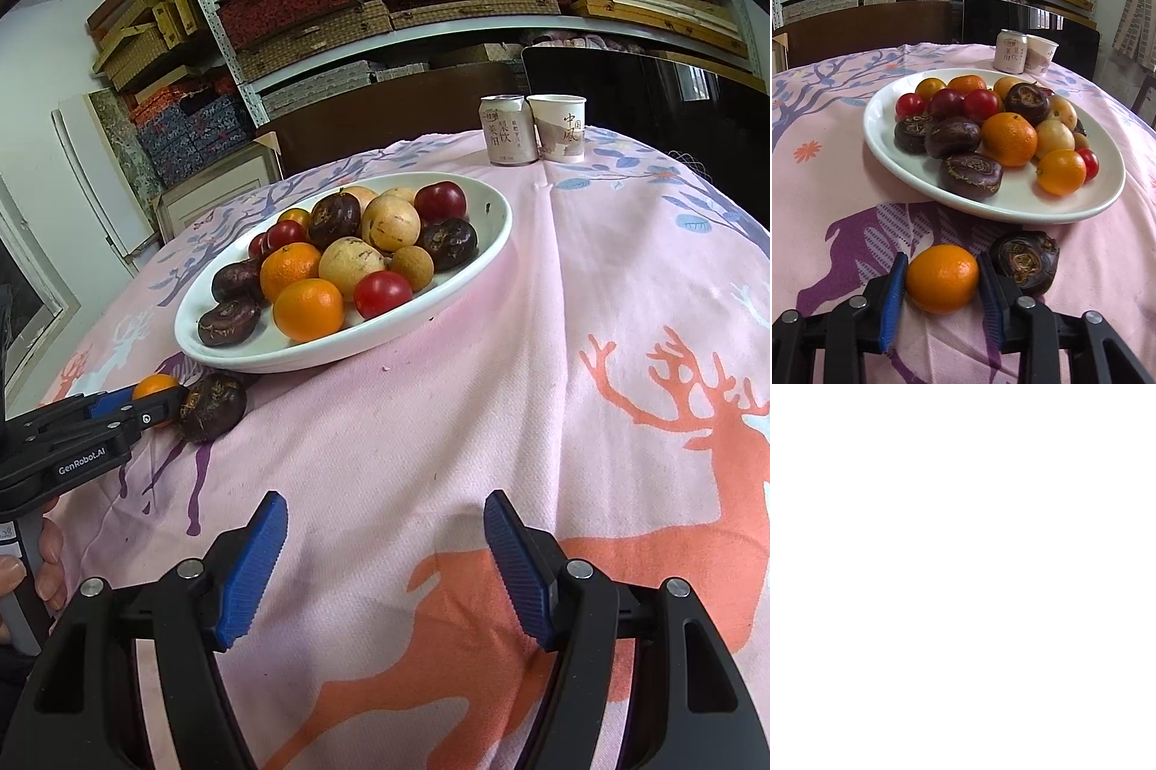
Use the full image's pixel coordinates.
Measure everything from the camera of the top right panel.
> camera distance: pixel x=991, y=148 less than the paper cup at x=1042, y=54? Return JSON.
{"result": true}
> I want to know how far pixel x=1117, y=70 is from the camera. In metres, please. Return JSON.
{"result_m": 1.147}
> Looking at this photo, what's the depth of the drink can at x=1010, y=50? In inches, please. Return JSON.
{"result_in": 15.2}
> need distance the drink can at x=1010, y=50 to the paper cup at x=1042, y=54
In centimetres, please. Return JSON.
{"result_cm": 7.2}
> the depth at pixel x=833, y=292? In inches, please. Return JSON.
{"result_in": 4.3}
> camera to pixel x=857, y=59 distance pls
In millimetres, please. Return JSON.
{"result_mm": 411}
